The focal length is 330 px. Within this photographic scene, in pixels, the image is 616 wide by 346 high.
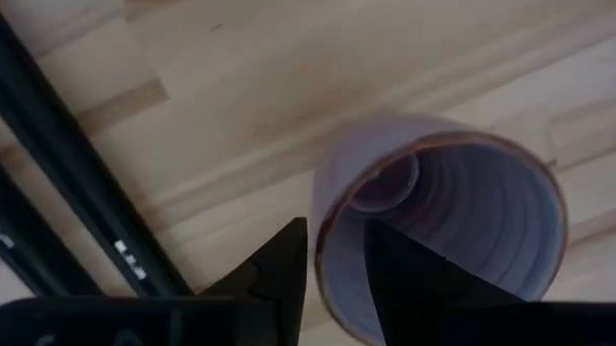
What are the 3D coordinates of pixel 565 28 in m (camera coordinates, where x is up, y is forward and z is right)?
(0.080, 0.182, 0.142)

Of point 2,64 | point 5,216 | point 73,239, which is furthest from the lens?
point 73,239

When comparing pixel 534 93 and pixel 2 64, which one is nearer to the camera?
pixel 2 64

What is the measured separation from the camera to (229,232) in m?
0.21

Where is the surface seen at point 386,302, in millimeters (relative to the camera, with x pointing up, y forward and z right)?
(-34, 86, 21)

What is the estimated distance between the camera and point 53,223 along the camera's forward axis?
20.4cm

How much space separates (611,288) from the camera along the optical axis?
9.47 inches

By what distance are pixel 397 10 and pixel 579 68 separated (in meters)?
0.11

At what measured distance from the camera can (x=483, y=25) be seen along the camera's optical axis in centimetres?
18.0

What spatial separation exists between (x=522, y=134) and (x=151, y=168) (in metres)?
0.22

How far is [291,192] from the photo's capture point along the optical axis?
0.20 metres

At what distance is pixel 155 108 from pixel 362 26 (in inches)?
4.79

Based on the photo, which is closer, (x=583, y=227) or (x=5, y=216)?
(x=5, y=216)

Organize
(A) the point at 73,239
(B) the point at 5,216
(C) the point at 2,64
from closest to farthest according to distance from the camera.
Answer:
(C) the point at 2,64 < (B) the point at 5,216 < (A) the point at 73,239

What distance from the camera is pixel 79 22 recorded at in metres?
0.17

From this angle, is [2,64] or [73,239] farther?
[73,239]

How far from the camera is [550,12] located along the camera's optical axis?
180mm

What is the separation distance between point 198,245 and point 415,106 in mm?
159

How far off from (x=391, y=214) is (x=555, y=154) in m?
0.11

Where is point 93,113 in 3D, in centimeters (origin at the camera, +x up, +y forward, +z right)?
(3.3, 18.6, -11.9)

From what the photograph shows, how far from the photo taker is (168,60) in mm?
179

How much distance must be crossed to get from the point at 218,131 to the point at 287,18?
0.236 feet

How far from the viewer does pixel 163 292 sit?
0.676 ft
